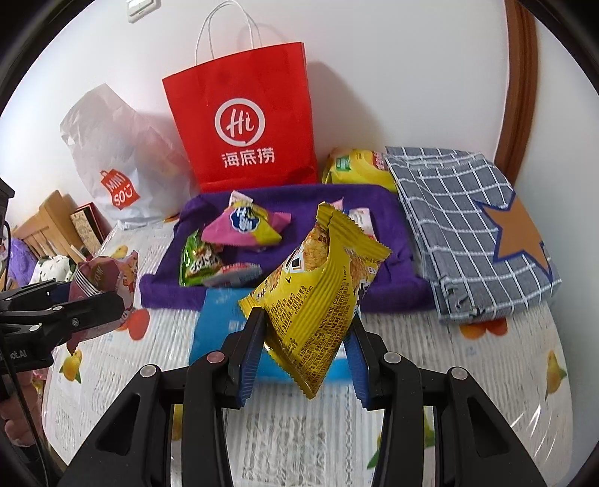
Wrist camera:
> If the blue logo were exchanged with the bright yellow plastic snack pouch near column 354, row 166, would the blue logo have to travel rightward in the camera's view?
Yes
> If a cloth is pulled across the picture starting from the right edge, which gets covered first: the blue logo or the bright yellow plastic snack pouch?
The bright yellow plastic snack pouch
